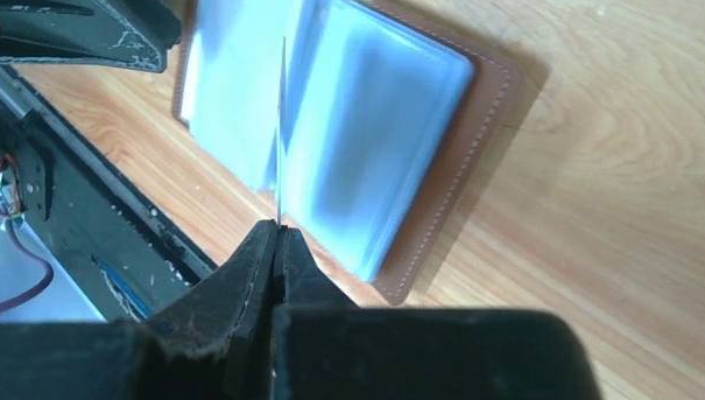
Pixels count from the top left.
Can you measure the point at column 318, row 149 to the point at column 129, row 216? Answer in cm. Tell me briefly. About 21.0 cm apart.
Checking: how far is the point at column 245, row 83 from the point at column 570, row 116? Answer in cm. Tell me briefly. Estimated: 12.8 cm.
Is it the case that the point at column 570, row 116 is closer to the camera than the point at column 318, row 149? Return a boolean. True
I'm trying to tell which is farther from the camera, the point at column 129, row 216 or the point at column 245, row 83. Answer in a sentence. The point at column 129, row 216 is deeper.
